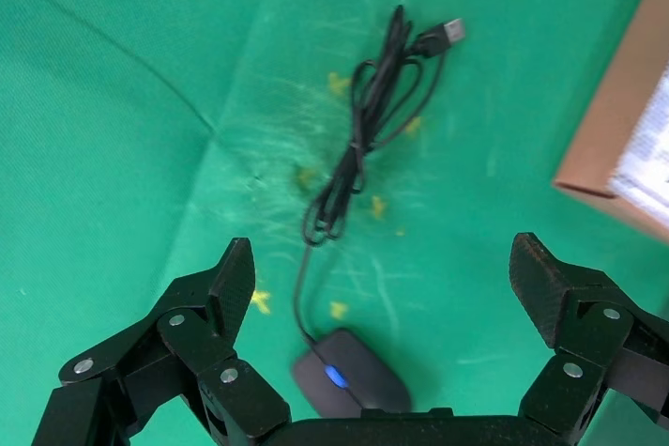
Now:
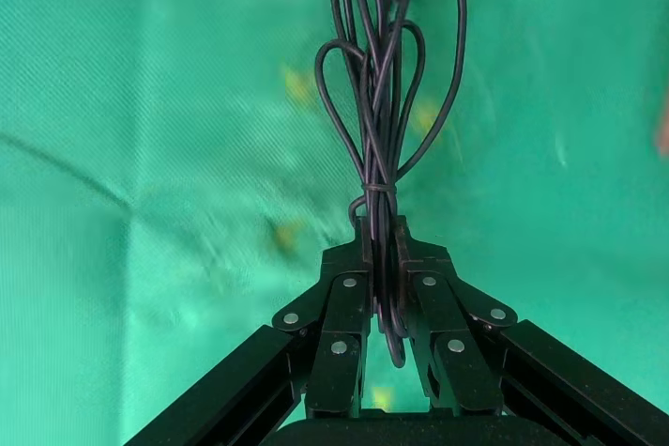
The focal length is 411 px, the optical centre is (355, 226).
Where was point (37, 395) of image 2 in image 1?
[117, 241]
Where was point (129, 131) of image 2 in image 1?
[227, 83]
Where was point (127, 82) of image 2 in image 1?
[234, 53]
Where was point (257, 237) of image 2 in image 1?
[286, 172]
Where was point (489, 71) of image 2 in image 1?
[455, 103]
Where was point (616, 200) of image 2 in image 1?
[522, 210]
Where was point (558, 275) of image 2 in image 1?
[474, 252]
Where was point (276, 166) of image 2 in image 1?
[309, 129]
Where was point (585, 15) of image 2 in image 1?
[522, 83]
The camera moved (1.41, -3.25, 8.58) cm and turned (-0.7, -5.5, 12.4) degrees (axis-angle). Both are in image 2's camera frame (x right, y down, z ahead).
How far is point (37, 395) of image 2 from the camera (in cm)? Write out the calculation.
Same point in image 1: (117, 241)
Lens distortion: small
With the camera's turn undone = (117, 241) rotated by (0.7, 5.5, -12.4) degrees = (175, 280)
Shift in x = 175 - 37 = 138 px
Pixels from centre = 175 - 355 = -180 px
Depth = (focal length · move right - pixels from centre · move ahead) / shift = (411 · 1.41 - (-180) · 8.58) / 138 = (579.51 - (-1544.4)) / 138 = 2123.91 / 138 = 15.4 cm
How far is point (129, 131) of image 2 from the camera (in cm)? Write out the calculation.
Same point in image 1: (227, 83)
Lens distortion: small
With the camera's turn undone = (227, 83) rotated by (0.7, 5.5, -12.4) degrees = (241, 107)
Shift in x = 241 - 129 = 112 px
Pixels from centre = 241 - 355 = -114 px
Depth = (focal length · move right - pixels from centre · move ahead) / shift = (411 · 1.41 - (-114) · 8.58) / 112 = (579.51 - (-978.12)) / 112 = 1557.63 / 112 = 13.9 cm
